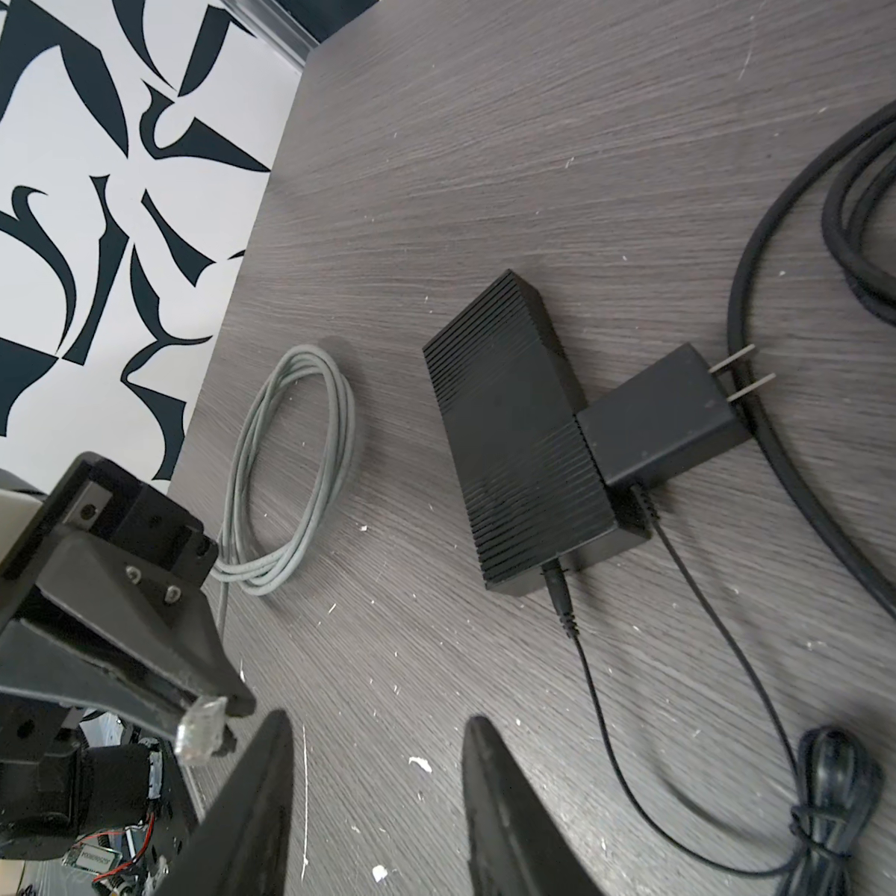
Starting at the middle of the photo, does the path to the plug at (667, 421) head towards or away from the right border? -> towards
In the camera's view, which way, right or left, should the black wall adapter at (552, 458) be pushed to move it away from the gripper? -> right
